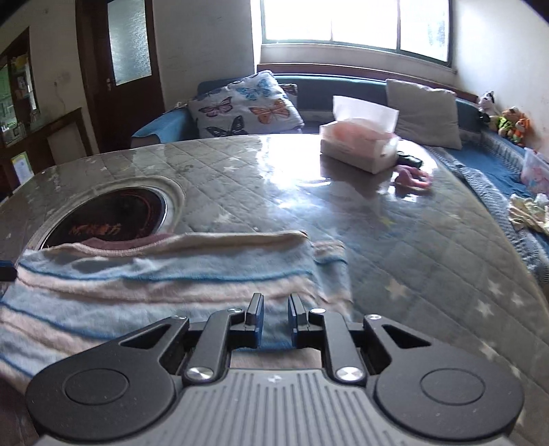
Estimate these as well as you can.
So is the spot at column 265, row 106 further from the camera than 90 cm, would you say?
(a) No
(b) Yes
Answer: (b)
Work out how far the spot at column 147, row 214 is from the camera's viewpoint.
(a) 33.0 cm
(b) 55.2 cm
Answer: (a)
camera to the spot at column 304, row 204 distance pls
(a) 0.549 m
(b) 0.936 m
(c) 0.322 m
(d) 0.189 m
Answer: (c)
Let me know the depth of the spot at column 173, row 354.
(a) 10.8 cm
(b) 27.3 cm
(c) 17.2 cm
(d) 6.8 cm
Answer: (d)
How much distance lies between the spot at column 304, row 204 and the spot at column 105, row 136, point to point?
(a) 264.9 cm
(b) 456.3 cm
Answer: (a)
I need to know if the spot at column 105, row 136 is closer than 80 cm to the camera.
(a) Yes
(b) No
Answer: (b)
